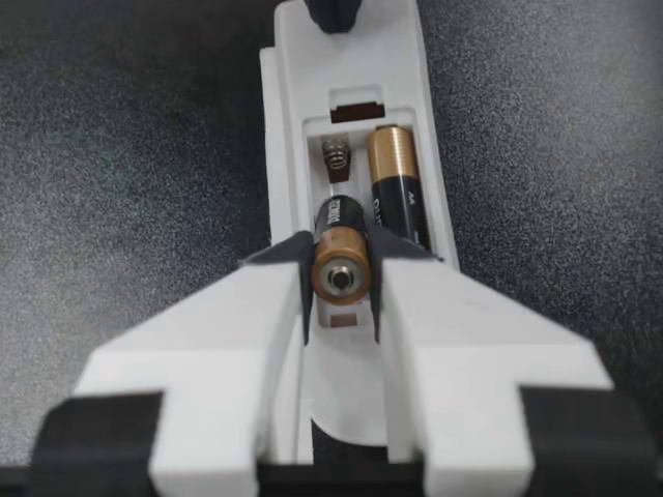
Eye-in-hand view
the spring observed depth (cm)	19.3
